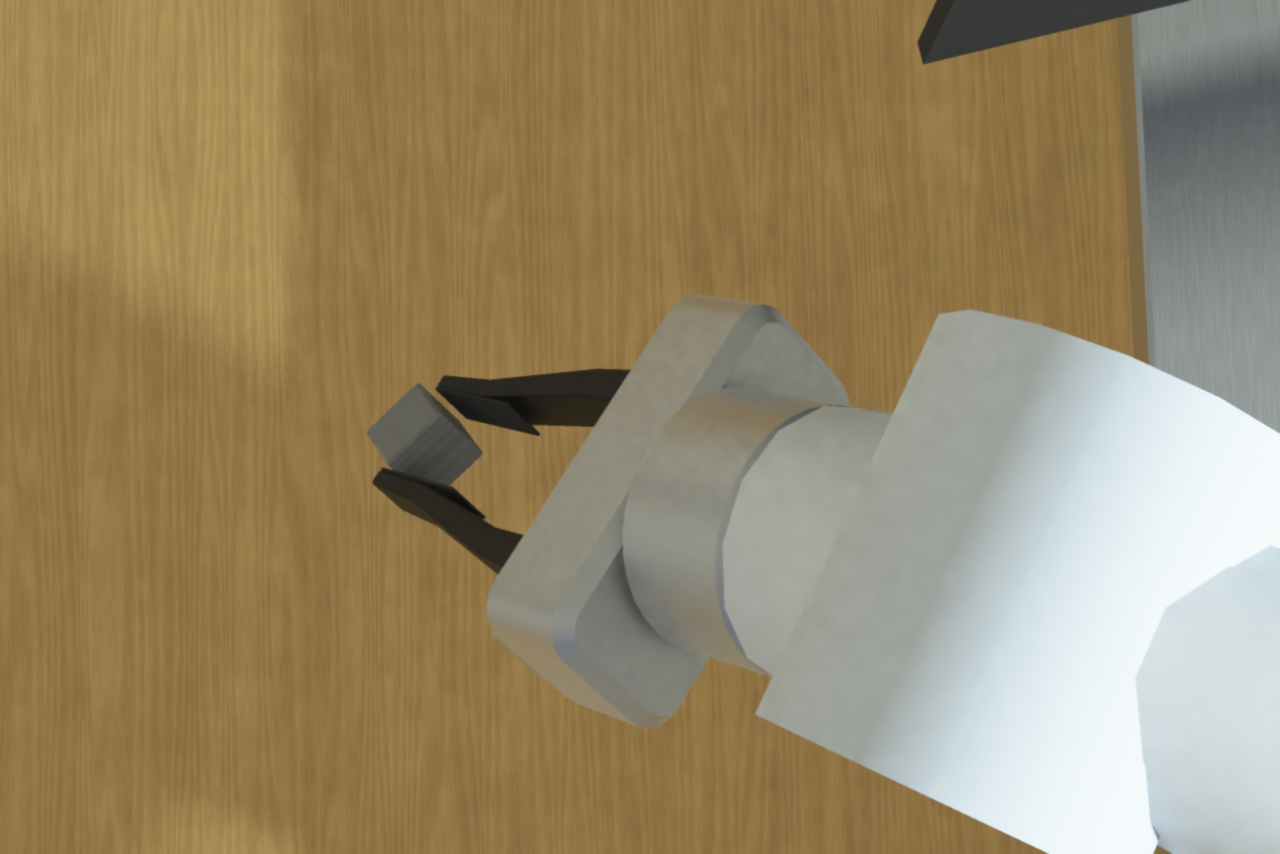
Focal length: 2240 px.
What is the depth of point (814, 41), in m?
1.55
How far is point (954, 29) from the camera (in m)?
0.72
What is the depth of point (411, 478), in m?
0.70
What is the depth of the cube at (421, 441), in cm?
73.1
